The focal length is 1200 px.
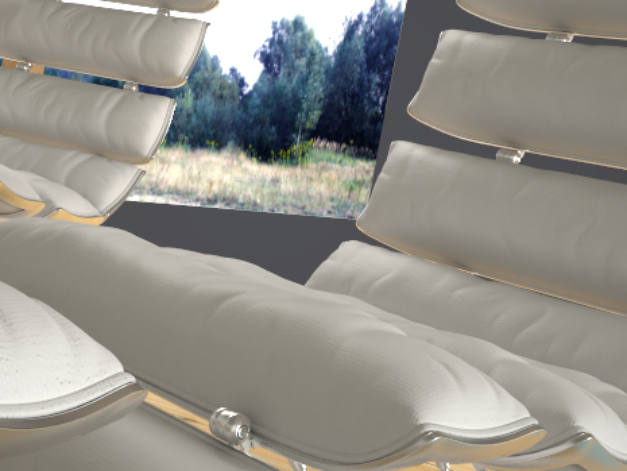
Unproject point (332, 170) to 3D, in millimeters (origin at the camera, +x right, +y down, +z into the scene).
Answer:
(41, -142, 2615)

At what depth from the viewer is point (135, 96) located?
6.96 feet

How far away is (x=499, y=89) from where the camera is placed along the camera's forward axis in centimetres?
137

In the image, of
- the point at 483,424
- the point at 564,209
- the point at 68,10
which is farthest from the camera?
the point at 68,10

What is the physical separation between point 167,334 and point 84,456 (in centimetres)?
12

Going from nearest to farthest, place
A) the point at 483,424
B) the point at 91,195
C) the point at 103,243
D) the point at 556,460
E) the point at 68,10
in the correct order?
the point at 483,424 → the point at 556,460 → the point at 103,243 → the point at 91,195 → the point at 68,10

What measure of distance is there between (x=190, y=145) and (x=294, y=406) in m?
1.99

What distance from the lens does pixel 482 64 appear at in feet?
4.60

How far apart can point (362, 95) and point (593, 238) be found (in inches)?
55.4

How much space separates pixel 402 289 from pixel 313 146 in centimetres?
136

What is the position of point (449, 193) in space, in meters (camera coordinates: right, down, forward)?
(0.15, -0.05, 1.35)

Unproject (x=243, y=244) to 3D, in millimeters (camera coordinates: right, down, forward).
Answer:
(-157, 20, 2686)

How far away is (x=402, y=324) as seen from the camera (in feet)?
3.22

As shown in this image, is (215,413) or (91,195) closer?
(215,413)

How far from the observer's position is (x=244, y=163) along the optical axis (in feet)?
8.80

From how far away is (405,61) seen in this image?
8.38 feet

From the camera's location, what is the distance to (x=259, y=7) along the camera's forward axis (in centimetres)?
266

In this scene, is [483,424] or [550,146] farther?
[550,146]

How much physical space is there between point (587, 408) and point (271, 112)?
186cm

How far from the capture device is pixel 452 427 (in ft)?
2.40

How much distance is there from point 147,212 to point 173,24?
72cm

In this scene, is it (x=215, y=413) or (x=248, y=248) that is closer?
(x=215, y=413)

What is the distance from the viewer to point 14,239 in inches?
40.9
